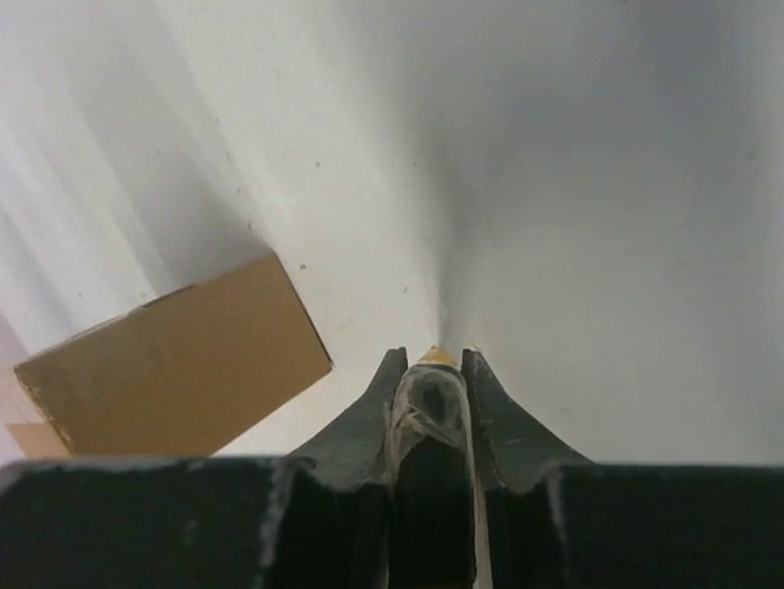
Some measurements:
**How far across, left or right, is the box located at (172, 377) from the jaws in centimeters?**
9.8 left

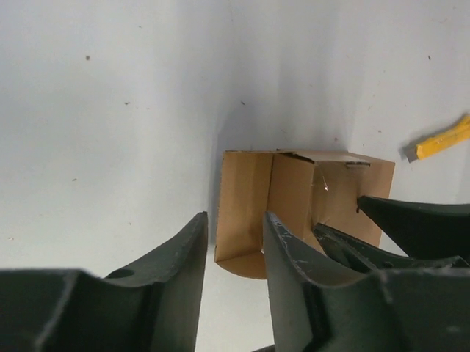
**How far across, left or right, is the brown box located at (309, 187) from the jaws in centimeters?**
6.1 right

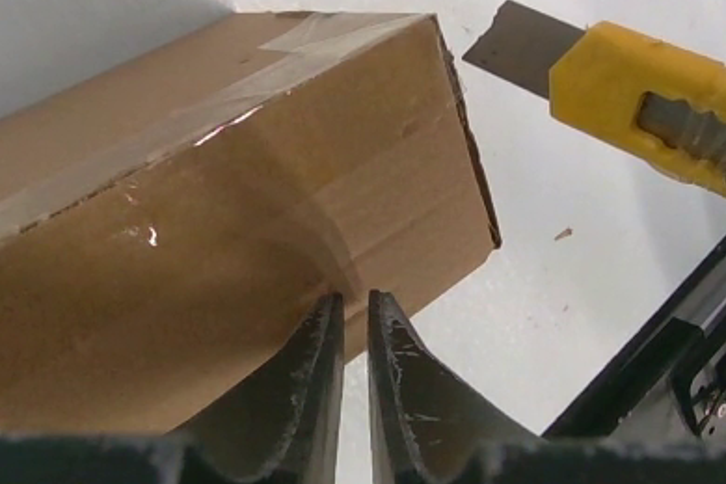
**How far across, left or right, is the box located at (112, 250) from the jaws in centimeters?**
4.0 left

